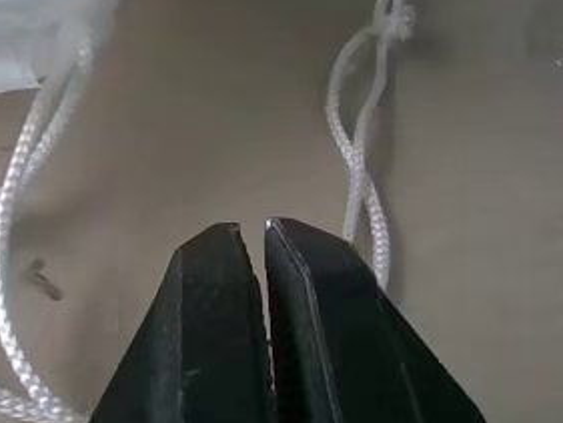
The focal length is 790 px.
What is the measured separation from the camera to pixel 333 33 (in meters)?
0.21

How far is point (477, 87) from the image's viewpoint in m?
0.22

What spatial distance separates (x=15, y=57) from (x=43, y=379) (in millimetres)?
54

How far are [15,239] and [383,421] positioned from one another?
3.57 inches

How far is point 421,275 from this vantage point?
16.7 centimetres

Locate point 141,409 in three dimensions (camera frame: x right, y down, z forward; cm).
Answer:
(-1.2, 1.7, 6.6)

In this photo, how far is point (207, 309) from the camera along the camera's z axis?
0.07m

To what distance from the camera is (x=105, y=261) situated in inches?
5.48

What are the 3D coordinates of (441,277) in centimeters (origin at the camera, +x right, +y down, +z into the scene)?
(3.3, 1.4, 16.9)

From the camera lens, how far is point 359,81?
19.9 cm

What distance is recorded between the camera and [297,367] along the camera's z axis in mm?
73

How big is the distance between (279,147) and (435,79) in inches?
2.36

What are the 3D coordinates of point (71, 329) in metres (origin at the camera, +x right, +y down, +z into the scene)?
(-0.035, 0.020, 0.128)

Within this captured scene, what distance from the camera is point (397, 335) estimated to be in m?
0.07

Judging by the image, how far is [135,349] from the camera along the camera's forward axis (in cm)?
7.3

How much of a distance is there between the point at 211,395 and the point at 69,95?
83 millimetres

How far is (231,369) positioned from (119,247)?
3.05 inches
